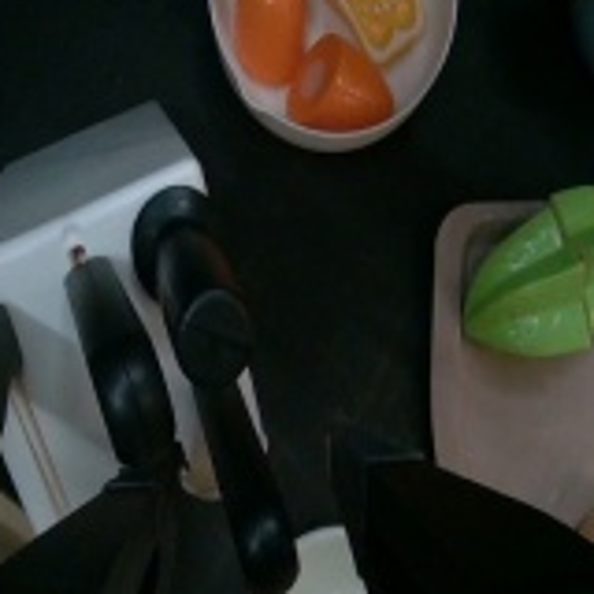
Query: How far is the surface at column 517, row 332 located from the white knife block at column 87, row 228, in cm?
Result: About 18.8 cm.
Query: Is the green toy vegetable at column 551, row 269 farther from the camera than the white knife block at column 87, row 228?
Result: Yes.
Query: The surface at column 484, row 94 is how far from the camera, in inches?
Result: About 12.3 in.
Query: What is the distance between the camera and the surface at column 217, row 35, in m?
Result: About 0.283 m.
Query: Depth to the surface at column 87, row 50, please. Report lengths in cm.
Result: About 29.5 cm.
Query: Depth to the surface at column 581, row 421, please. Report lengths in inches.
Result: About 11.1 in.
